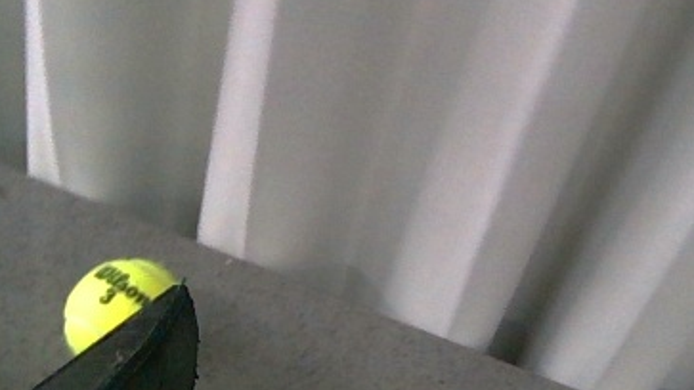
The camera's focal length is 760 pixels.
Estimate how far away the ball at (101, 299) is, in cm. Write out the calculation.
True size ≈ 6.8 cm
Opposite edges: (63, 328), (154, 262)
Size in pixels = √((154 − 63)² + (328 − 262)²) = 112 px
Distance = focal length × true size ÷ size in pixels = 760 × 6.8 ÷ 112 = 46.1 cm
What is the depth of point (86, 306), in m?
0.458
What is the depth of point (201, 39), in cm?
52.4
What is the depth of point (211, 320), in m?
0.549
